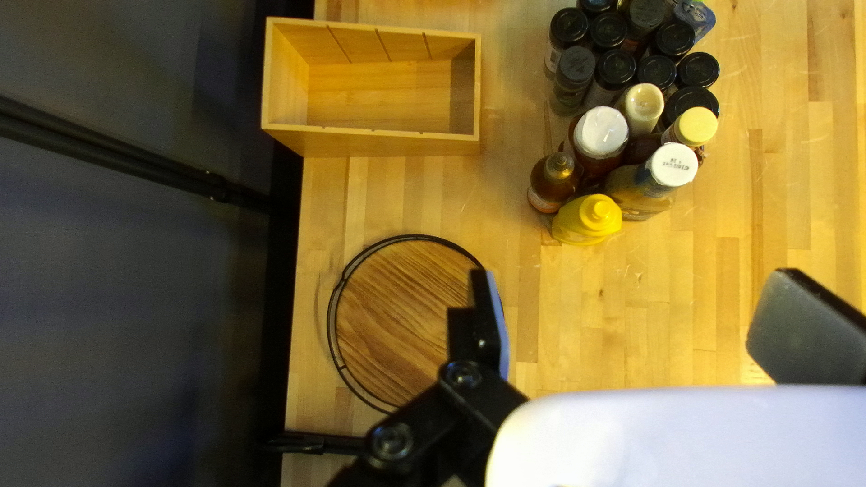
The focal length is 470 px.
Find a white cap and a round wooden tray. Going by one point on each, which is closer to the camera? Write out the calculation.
White cap: at (600, 135), depth ≈ 51.1 cm
Round wooden tray: at (404, 281), depth ≈ 65.4 cm
Compare the depths: 51.1 < 65.4
Closer: white cap
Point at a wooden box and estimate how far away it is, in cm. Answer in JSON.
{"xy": [371, 94], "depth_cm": 70.1}
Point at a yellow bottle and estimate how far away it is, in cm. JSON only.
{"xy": [587, 218], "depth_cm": 51.7}
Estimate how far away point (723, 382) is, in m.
0.607
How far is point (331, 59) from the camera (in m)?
0.697
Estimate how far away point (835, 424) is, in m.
0.073
